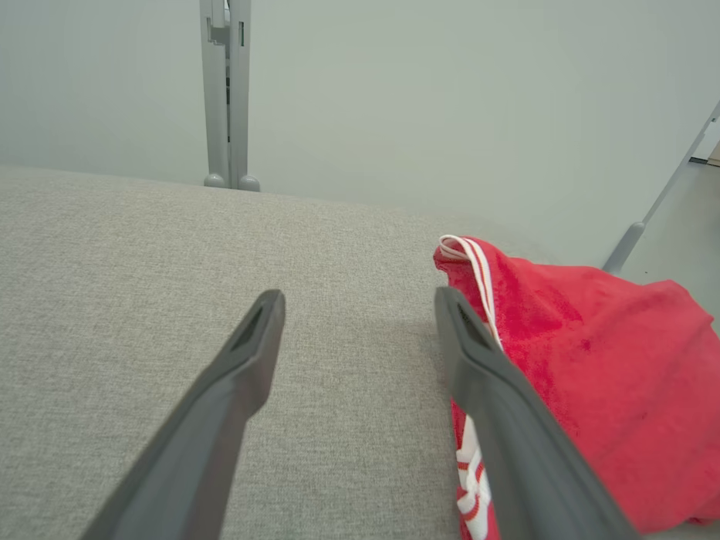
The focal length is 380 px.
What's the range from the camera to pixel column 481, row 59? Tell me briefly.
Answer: Looks like 68cm.
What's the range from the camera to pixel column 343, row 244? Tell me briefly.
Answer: Looks like 36cm.
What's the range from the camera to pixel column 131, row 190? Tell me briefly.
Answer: Looks like 37cm.
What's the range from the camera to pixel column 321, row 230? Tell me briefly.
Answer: Looks like 37cm.
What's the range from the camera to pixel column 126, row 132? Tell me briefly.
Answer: Looks like 66cm.
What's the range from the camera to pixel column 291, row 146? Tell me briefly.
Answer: Looks like 74cm.
